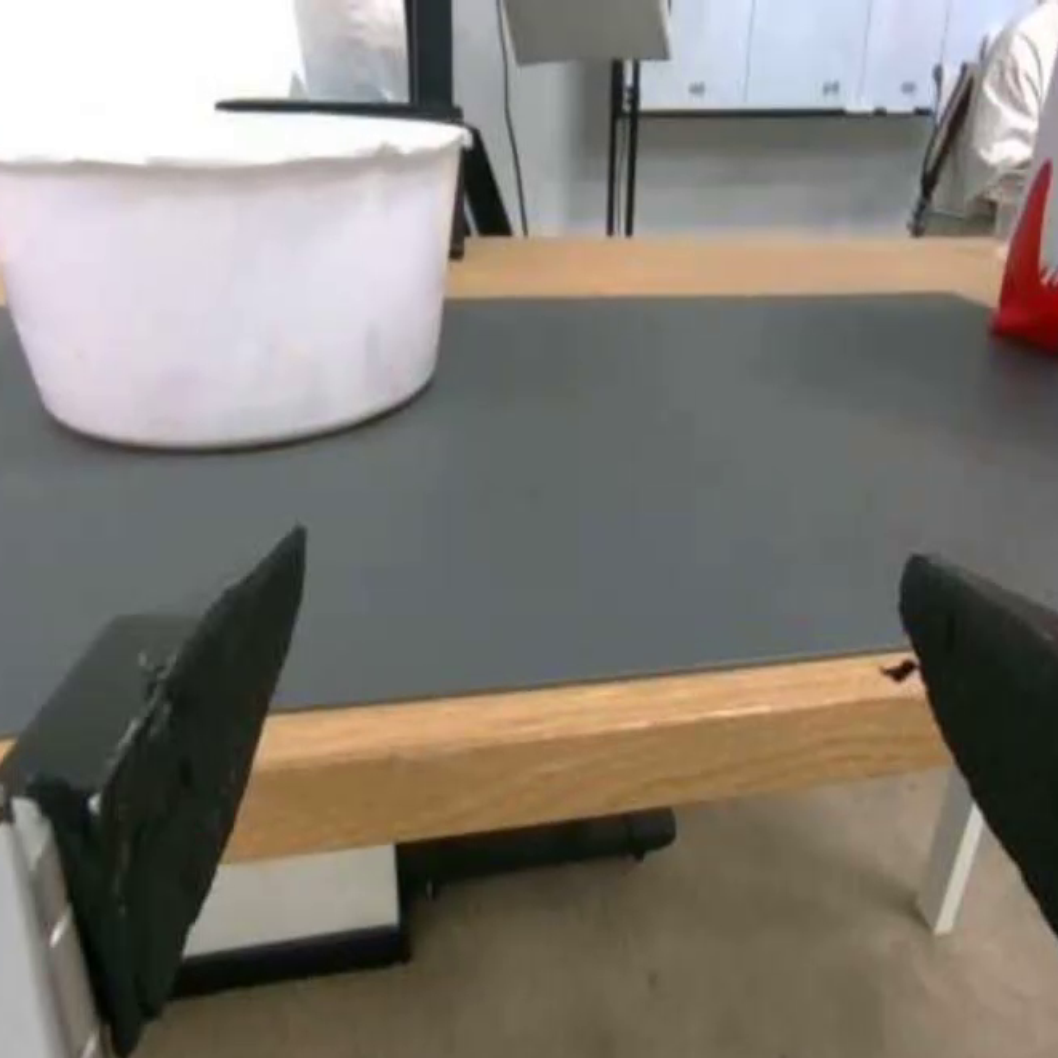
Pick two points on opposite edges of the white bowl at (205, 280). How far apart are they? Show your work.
True size ~ 18.7 cm
Edges: (6, 295), (445, 264)
Size in the image = sqrt((445 - 6)**2 + (295 - 264)**2) = 440 px
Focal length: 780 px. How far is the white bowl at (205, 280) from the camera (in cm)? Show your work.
Distance from the camera = focal length * true size / size in the image = 780 * 18.7 / 440 = 33.1 cm
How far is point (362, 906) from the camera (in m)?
1.09
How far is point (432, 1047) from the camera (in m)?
1.03
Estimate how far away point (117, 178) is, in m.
0.28
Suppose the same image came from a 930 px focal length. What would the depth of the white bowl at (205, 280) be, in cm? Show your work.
Distance from the camera = focal length * true size / size in the image = 930 * 18.7 / 440 = 39.5 cm
